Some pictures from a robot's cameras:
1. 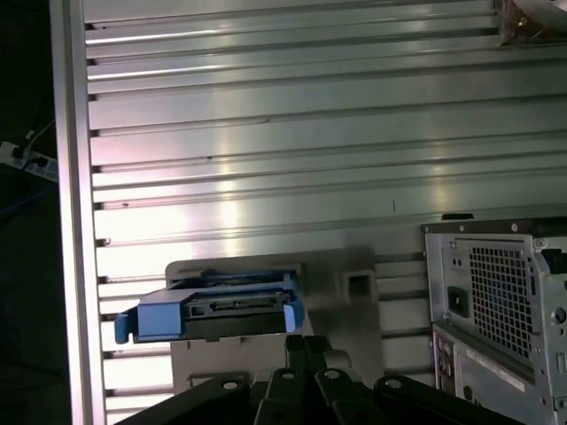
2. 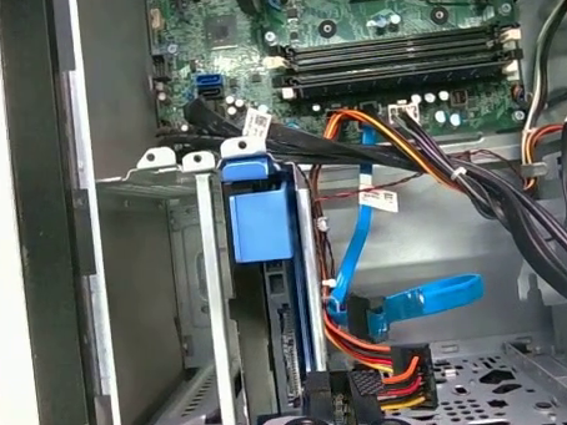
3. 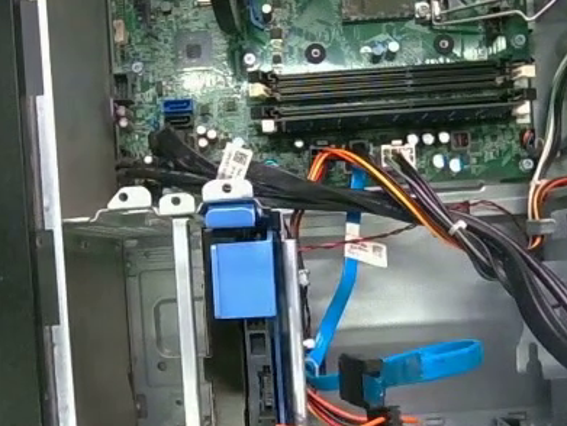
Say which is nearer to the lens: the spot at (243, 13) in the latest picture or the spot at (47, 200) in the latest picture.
For the spot at (243, 13) in the latest picture versus the spot at (47, 200) in the latest picture, closer to the camera is the spot at (47, 200) in the latest picture.
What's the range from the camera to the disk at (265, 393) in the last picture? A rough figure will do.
The disk at (265, 393) in the last picture has a depth from the camera of 8 in.
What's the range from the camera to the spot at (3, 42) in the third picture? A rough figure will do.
The spot at (3, 42) in the third picture lies at roughly 7 in from the camera.
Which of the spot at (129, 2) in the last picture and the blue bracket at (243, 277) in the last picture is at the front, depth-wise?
Of the spot at (129, 2) in the last picture and the blue bracket at (243, 277) in the last picture, the lower depth value goes to the blue bracket at (243, 277) in the last picture.
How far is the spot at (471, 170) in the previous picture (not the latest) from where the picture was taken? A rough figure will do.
The camera sees the spot at (471, 170) in the previous picture (not the latest) at a depth of 11 in.
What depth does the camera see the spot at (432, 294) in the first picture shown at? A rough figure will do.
From the lens, the spot at (432, 294) in the first picture shown is about 14 in away.
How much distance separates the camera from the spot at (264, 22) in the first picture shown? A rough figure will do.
The spot at (264, 22) in the first picture shown sits 15 in from the camera.
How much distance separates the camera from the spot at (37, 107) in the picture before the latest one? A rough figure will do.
Looking through the camera, the spot at (37, 107) in the picture before the latest one is about 7 in away.
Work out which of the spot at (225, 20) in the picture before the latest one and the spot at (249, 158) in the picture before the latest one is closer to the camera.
Weighing the spot at (225, 20) in the picture before the latest one against the spot at (249, 158) in the picture before the latest one for camera distance, the nearer is the spot at (249, 158) in the picture before the latest one.
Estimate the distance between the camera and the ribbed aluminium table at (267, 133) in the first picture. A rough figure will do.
The camera is separated from the ribbed aluminium table at (267, 133) in the first picture by 15 in.
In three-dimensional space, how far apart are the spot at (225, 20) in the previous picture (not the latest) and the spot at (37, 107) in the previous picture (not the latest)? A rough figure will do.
The spot at (225, 20) in the previous picture (not the latest) and the spot at (37, 107) in the previous picture (not the latest) are 7 in apart.
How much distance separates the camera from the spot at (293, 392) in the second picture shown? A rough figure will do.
The depth at the spot at (293, 392) in the second picture shown is 8 in.
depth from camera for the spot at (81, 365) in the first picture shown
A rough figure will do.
The spot at (81, 365) in the first picture shown is at a depth of 15 in.
